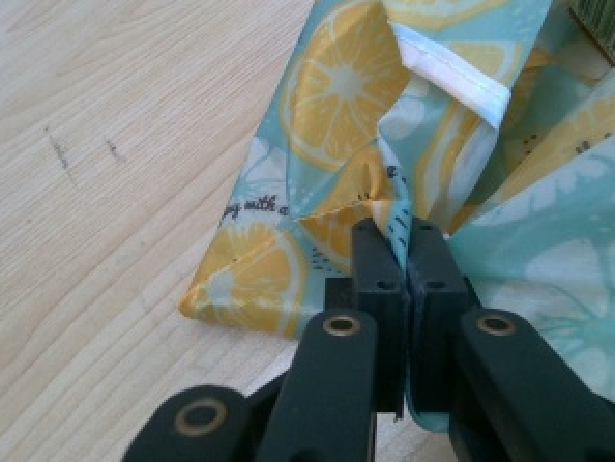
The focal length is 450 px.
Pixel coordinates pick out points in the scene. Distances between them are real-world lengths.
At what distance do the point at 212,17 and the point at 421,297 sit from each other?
184 millimetres

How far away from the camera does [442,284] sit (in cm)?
7.8

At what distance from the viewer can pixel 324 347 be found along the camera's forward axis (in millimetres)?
67

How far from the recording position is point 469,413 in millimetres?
70

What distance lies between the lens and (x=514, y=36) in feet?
0.298

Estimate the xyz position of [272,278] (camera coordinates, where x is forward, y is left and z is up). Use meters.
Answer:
(0.136, 0.010, -0.014)

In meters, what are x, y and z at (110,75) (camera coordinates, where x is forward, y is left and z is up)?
(0.216, 0.091, 0.072)

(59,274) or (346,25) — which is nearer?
(346,25)

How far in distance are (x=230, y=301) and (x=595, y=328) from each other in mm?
96

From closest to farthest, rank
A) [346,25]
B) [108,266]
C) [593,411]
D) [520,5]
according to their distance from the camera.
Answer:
1. [593,411]
2. [520,5]
3. [346,25]
4. [108,266]

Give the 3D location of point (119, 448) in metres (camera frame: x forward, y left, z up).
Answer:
(0.148, 0.060, -0.070)

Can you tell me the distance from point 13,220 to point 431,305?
0.192 m

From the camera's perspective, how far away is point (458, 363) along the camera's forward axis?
0.071 metres

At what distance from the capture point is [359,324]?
7.2 cm

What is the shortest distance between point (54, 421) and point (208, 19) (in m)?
0.175

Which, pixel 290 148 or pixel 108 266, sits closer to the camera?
pixel 290 148

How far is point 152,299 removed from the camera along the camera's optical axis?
0.165 metres

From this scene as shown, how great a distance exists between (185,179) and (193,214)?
17 mm

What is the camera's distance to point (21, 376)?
170 mm

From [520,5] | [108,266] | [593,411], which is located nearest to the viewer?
[593,411]

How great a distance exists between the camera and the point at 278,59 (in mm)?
188

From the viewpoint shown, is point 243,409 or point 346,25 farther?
point 346,25

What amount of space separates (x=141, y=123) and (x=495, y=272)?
0.162 m
